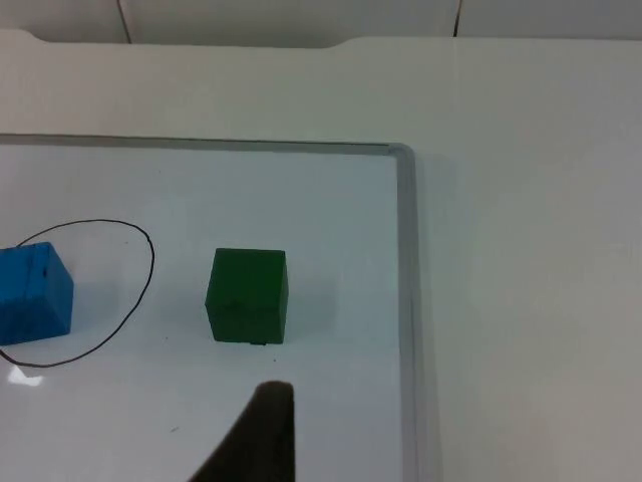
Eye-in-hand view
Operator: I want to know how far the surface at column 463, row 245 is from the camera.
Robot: About 49.7 cm from the camera.
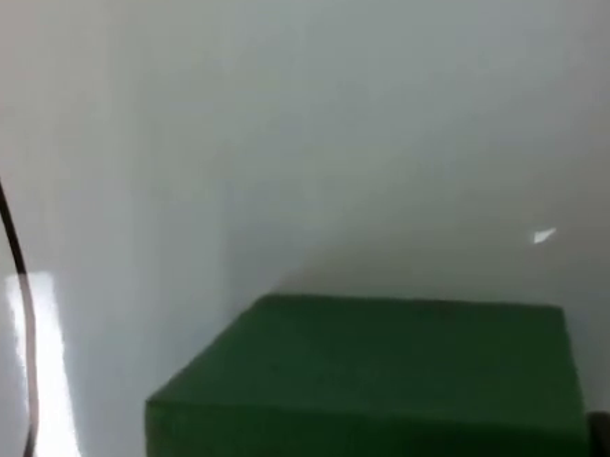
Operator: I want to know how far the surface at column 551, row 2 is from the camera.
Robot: About 13.0 cm from the camera.
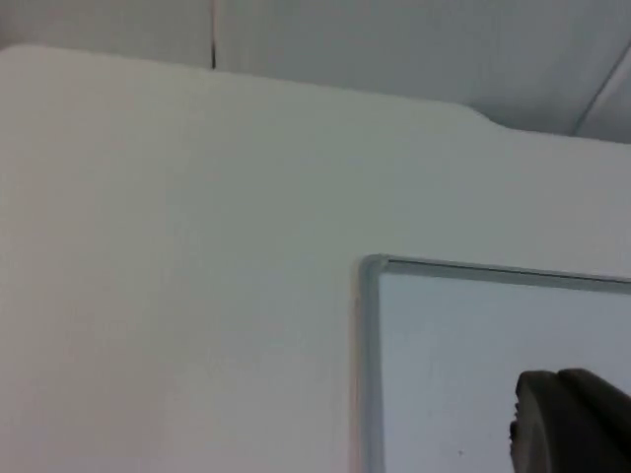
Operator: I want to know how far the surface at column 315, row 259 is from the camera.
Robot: About 50.6 cm from the camera.
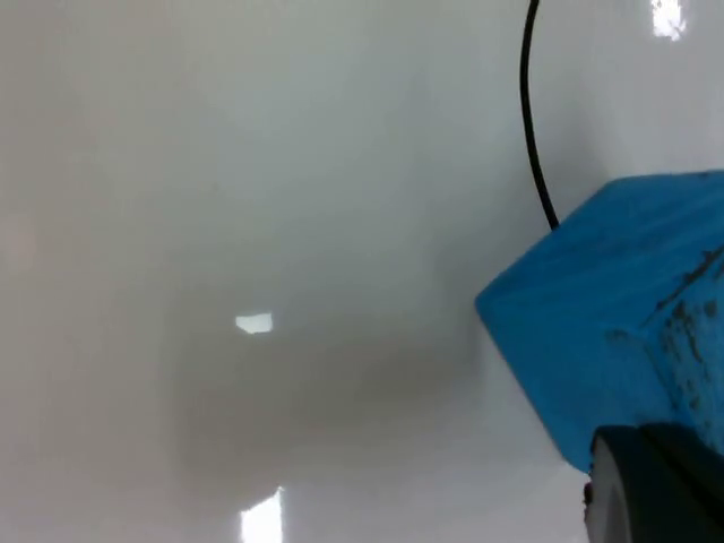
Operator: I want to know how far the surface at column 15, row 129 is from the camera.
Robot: About 12.0 cm from the camera.
